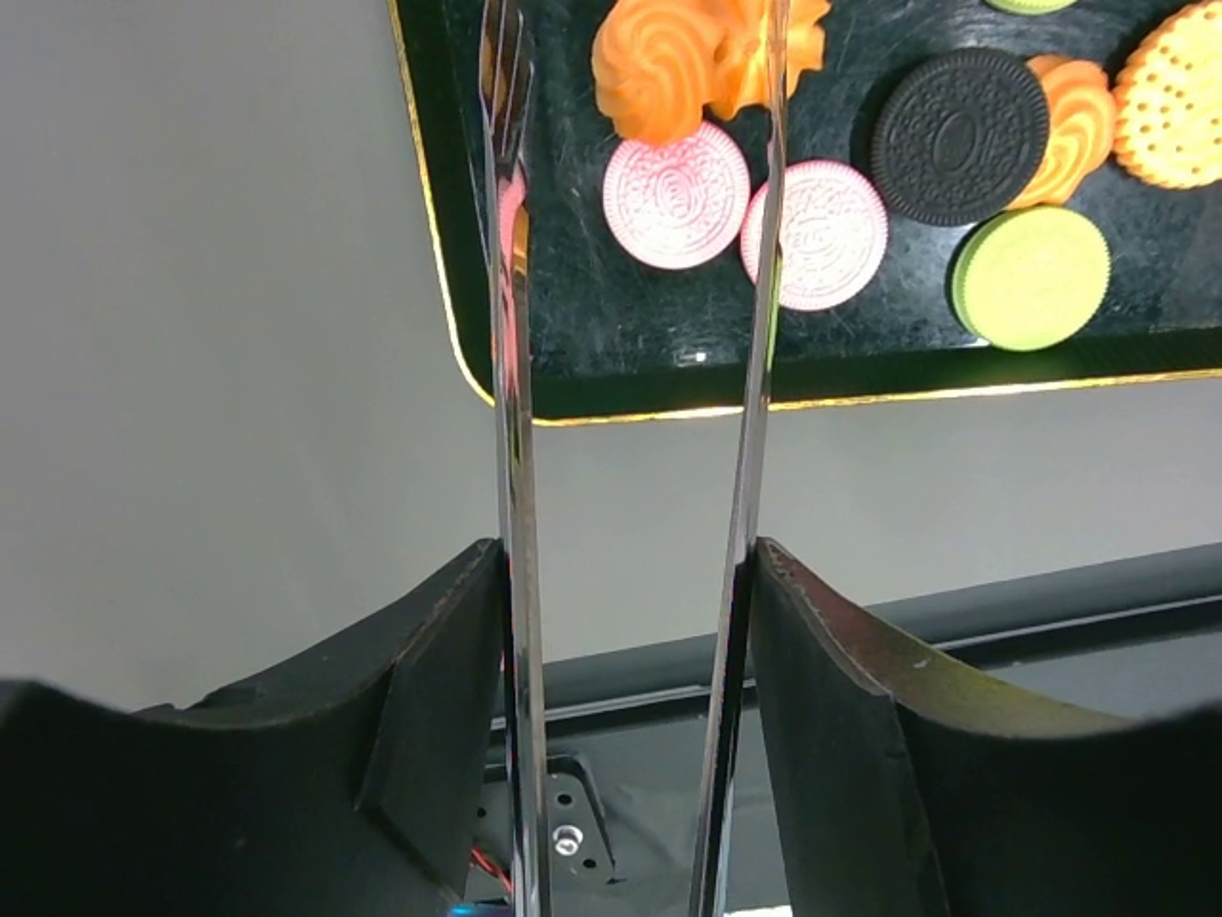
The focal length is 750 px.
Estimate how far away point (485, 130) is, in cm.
22.8
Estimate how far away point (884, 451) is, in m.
0.269
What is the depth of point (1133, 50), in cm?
21.3
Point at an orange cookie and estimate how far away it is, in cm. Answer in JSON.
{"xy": [655, 46], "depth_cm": 20.2}
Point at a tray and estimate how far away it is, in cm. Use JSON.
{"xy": [634, 342], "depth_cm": 25.7}
